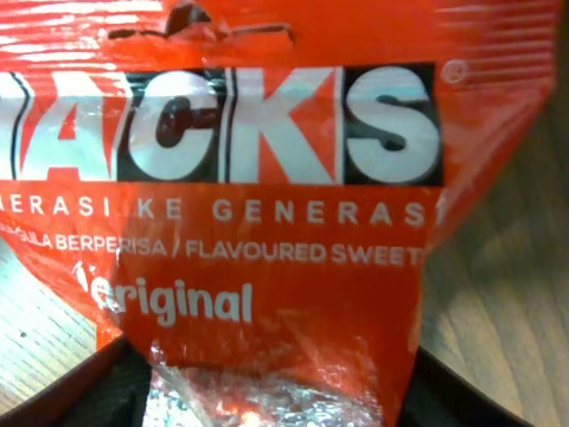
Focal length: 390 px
Q1. Depth of the surface at [337, 57] from the viewer? Round it.
A1. About 6 cm.

Q2. Depth estimate for the surface at [6, 390], please. Round it.
A2. About 15 cm.

Q3. Can you tell me whether the surface at [245, 298] or the surface at [526, 400] is closer to the camera?
A3. The surface at [245, 298].

Q4. Guess how far the surface at [402, 90] is from the lens. Round it.
A4. About 6 cm.

